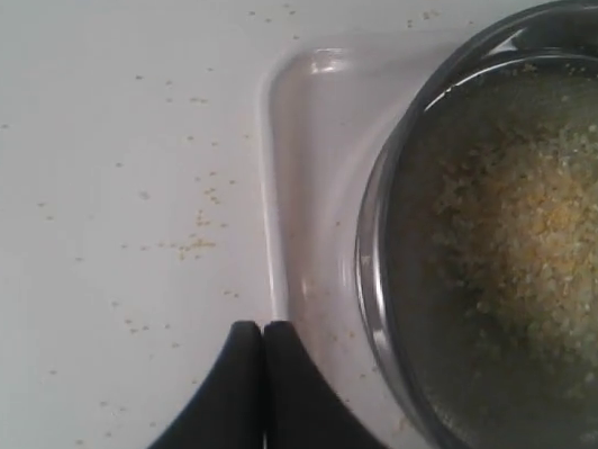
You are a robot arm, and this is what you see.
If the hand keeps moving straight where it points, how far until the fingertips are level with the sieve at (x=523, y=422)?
The fingertips would come level with the sieve at (x=523, y=422) after a forward move of 9.2 centimetres.
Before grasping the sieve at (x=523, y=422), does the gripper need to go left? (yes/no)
No
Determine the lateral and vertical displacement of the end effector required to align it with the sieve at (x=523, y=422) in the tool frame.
To line the gripper up with the sieve at (x=523, y=422) in its own frame, it should move 11.3 centimetres to the right and 9.5 centimetres down.
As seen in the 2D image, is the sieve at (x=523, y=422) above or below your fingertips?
In the 2D image, the sieve at (x=523, y=422) is below the fingertips.
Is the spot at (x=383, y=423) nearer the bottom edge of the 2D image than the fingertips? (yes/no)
Yes.
